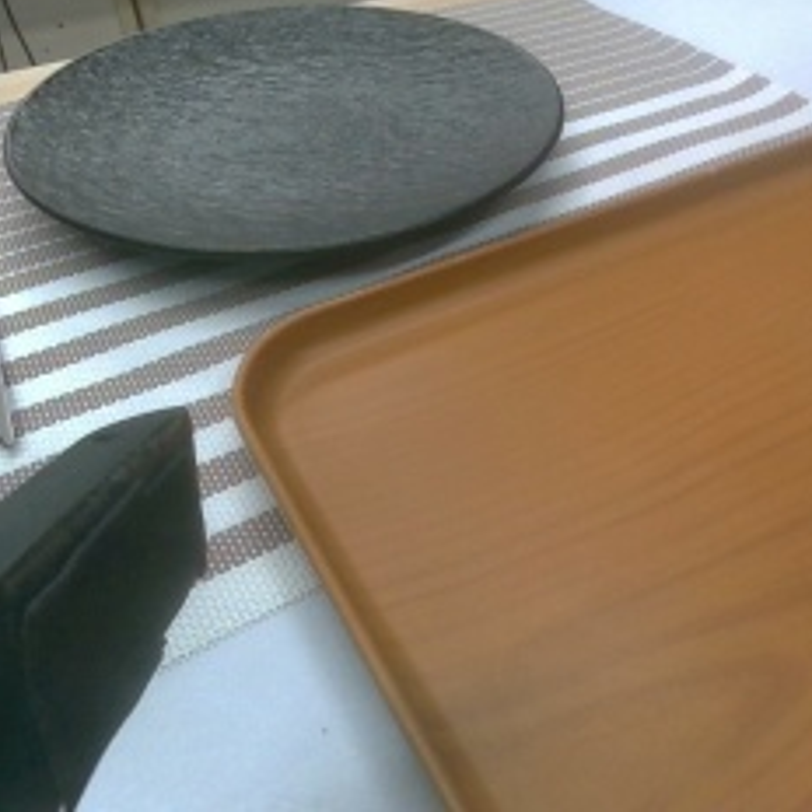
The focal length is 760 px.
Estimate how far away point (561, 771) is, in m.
0.144
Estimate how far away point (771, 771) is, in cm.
14.4
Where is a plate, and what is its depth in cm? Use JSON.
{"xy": [292, 131], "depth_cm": 29.8}
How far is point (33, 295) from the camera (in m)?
0.243
